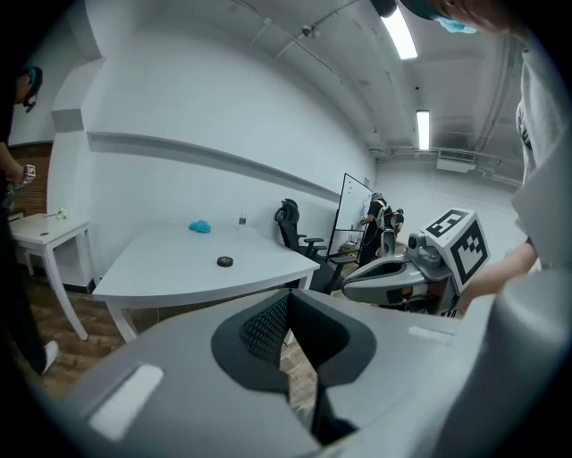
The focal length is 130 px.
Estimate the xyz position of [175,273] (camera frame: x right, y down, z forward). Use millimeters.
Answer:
(-428, 177, 413)

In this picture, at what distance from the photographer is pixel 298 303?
88 millimetres

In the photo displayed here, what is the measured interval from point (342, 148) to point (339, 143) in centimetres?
15.3

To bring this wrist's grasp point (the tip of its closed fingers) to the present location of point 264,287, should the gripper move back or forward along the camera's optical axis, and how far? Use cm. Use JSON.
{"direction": "forward", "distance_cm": 45.4}

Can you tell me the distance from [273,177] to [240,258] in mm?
1307

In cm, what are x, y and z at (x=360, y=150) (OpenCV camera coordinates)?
(179.7, -188.4, 283.4)

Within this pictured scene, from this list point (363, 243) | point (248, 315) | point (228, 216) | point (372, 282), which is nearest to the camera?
point (248, 315)

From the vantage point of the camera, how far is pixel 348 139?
242.4 centimetres

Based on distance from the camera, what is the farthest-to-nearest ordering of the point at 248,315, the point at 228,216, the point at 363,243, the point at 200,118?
the point at 363,243 > the point at 228,216 > the point at 200,118 > the point at 248,315

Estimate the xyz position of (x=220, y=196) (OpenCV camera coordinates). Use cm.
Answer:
(-72.5, -33.1, 134.7)

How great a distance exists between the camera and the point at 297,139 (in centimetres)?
166.3

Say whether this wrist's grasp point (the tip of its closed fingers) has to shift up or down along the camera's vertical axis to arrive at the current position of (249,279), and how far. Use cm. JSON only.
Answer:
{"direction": "down", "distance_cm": 16.3}

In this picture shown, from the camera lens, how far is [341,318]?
6.0 cm

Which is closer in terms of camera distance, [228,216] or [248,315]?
[248,315]

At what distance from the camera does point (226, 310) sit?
0.07 m

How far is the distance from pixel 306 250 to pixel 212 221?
1.17 meters

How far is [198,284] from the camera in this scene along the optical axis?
40.4 cm

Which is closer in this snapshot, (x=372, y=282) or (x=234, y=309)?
(x=234, y=309)

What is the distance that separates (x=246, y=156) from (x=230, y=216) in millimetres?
684

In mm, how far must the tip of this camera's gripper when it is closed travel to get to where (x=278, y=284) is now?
552

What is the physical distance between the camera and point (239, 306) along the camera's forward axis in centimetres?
7.4

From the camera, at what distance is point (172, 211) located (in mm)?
1075

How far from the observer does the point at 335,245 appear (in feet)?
10.50

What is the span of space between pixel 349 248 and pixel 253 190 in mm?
2754

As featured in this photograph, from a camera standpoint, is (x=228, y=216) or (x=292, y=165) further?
(x=292, y=165)

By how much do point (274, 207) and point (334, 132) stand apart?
182.5 centimetres

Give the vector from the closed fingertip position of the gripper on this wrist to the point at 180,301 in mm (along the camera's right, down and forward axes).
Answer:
(-356, 192, 229)
